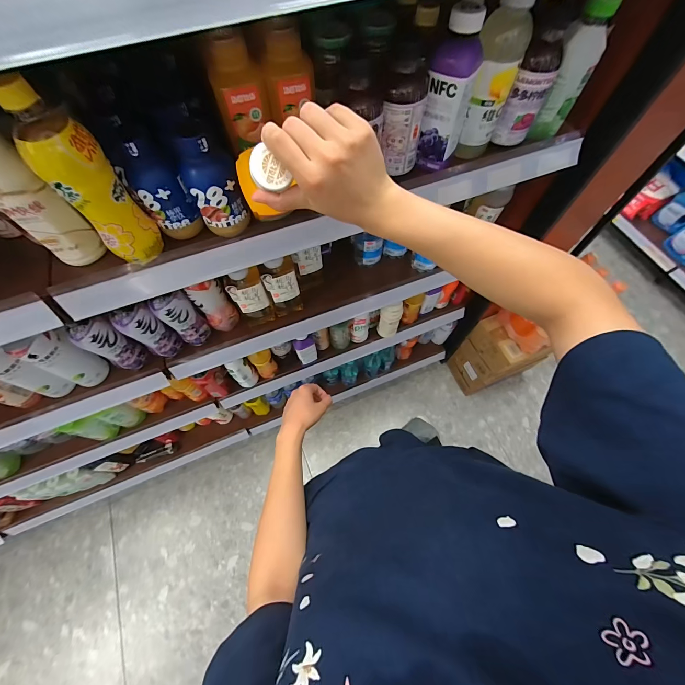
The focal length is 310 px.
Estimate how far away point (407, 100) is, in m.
0.41
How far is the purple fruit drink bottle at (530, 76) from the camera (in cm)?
46.1
